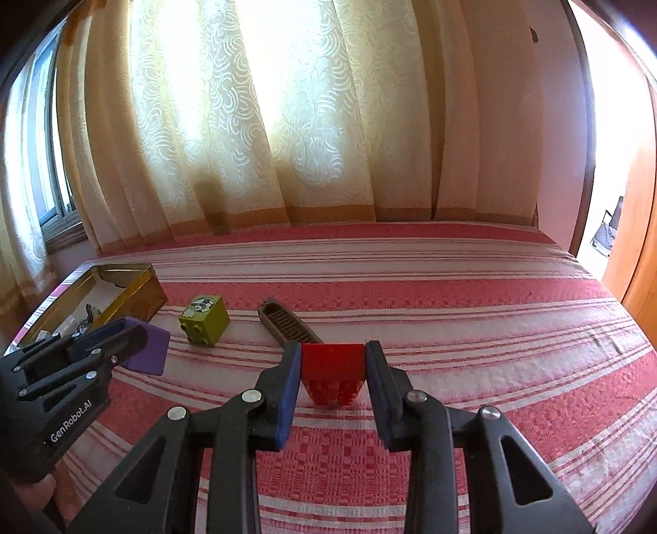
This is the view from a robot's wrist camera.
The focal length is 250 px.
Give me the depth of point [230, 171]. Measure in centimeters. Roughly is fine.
Maybe 37 centimeters.
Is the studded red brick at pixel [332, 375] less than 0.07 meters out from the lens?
No.
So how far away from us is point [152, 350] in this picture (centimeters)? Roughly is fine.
Around 15 centimeters.
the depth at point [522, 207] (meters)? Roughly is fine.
Looks like 0.39 meters.
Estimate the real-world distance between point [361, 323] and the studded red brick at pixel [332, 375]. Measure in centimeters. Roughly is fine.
That's roughly 12 centimeters.
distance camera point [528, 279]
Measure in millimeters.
About 259 millimeters.
